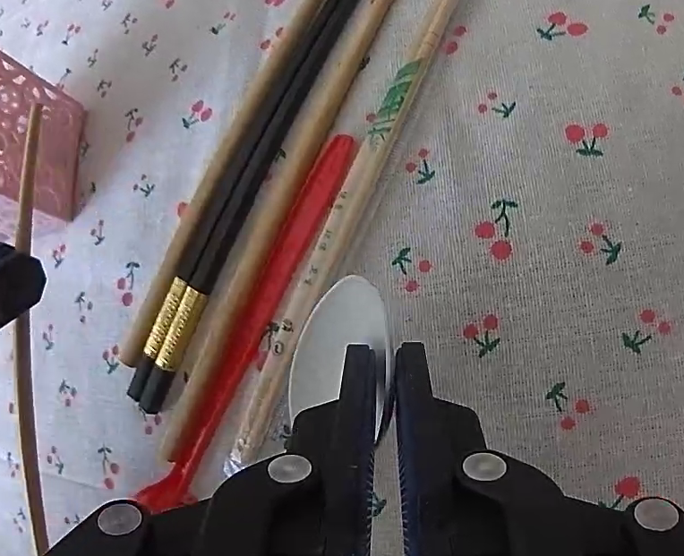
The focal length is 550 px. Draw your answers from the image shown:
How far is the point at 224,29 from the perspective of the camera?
230 mm

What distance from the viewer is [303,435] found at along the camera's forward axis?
0.304ft

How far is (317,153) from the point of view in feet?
0.64

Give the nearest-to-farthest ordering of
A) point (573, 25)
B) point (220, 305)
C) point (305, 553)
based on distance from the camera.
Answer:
1. point (305, 553)
2. point (573, 25)
3. point (220, 305)

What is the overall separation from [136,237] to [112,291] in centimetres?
2.6

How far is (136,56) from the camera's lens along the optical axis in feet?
0.83

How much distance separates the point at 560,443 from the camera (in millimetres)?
141

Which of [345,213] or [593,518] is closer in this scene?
[593,518]

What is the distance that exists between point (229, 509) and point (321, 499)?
14 mm

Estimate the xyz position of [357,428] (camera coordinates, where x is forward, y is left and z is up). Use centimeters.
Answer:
(9.0, -0.2, -2.5)

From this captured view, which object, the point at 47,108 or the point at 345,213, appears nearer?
the point at 345,213

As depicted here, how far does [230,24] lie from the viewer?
9.03 inches

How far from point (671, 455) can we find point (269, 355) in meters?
0.13

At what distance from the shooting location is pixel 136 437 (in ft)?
0.67

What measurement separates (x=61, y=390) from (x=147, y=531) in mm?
190

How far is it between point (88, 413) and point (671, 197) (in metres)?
0.23

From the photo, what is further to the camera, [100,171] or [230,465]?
[100,171]

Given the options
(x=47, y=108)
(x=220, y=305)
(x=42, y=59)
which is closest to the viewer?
(x=220, y=305)

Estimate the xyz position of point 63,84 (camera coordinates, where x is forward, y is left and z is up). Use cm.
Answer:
(27.9, 16.5, 10.8)

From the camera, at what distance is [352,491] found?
0.248ft

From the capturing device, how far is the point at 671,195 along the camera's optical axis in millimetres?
141

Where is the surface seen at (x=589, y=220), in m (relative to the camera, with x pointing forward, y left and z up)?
(0.151, -0.073, 0.016)

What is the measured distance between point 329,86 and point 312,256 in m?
0.06
